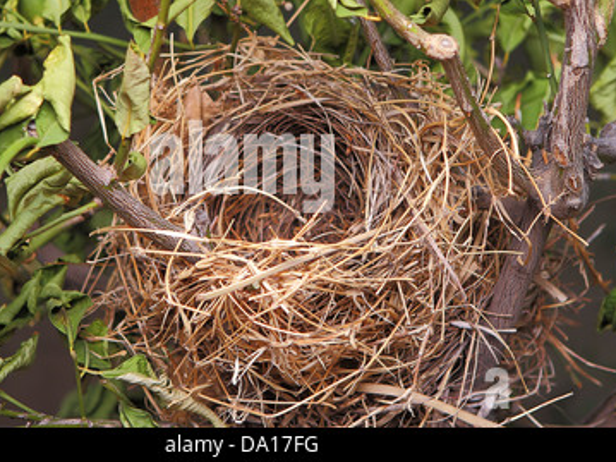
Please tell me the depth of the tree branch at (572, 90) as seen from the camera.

The camera is 14.0in from the tree branch at (572, 90).

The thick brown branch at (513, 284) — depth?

Somewhere near 15.6in.

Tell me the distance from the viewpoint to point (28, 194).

14.6in from the camera.

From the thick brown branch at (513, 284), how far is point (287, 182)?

Approximately 4.6in.

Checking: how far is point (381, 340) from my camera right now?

It's roughly 15.5in from the lens.

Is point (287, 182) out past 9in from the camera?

Yes.

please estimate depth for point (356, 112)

Depth: 17.3in.

